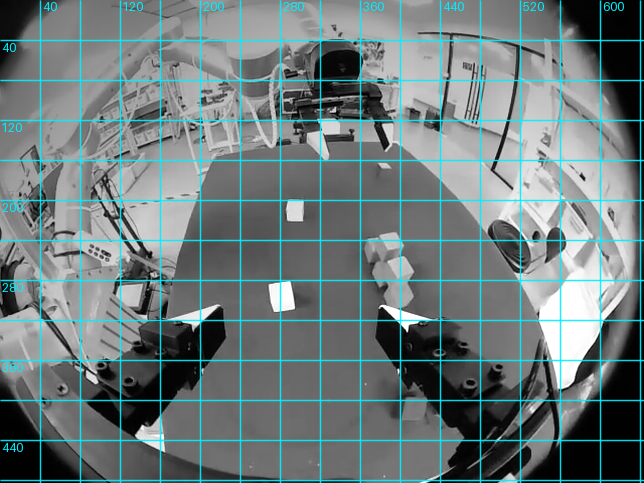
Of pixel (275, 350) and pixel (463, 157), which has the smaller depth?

Pixel (275, 350)

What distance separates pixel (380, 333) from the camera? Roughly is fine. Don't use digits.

Ten centimetres

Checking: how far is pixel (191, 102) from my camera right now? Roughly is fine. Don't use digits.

Three hundred nine centimetres

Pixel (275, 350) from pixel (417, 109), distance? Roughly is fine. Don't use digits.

Five hundred forty-eight centimetres

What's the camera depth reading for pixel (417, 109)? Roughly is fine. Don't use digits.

Three hundred ninety-two centimetres

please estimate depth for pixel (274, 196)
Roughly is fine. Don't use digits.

Forty-seven centimetres

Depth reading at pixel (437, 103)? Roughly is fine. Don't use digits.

Three hundred twenty-eight centimetres

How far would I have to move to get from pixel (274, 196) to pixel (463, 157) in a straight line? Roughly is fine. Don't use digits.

Three hundred fifty-one centimetres

